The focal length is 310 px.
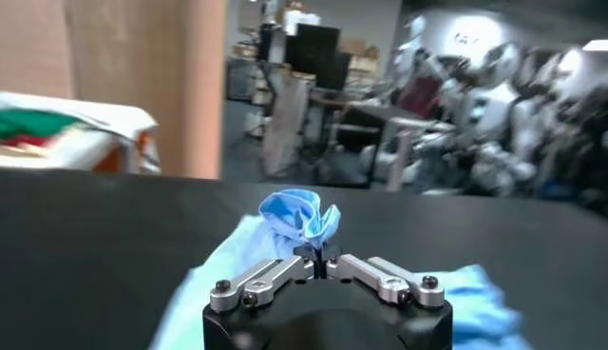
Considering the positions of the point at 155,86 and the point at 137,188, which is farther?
the point at 155,86

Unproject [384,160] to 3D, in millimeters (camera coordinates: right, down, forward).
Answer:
(718, -142, 2816)

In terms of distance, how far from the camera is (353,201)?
604mm

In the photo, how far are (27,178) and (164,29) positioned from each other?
4.471ft

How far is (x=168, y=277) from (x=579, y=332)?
48.1 cm

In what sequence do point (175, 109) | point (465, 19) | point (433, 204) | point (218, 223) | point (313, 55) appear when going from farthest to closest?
point (465, 19)
point (313, 55)
point (175, 109)
point (433, 204)
point (218, 223)

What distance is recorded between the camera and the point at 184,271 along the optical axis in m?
0.358

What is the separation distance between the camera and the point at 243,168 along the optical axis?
2892 mm

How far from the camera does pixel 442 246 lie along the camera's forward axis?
1.628 feet

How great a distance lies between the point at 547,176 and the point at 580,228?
323.1cm

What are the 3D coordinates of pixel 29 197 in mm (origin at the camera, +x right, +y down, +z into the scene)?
(-397, 31, 446)

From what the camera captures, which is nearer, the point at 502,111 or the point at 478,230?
the point at 478,230

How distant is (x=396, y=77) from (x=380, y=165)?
845mm

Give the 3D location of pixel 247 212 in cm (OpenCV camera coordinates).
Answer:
(-9.2, 5.8, 50.0)

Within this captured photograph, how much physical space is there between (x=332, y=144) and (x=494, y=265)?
3657 millimetres

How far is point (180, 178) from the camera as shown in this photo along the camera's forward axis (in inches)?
22.67

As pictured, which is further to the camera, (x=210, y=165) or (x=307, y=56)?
(x=307, y=56)

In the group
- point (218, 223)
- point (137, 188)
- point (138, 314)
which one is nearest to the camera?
point (138, 314)

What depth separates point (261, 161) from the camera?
315.5 centimetres

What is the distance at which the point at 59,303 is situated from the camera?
0.960 feet

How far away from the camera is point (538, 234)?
0.593 m

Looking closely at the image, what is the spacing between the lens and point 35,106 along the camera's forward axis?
0.723 m

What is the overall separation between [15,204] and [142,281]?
0.250m
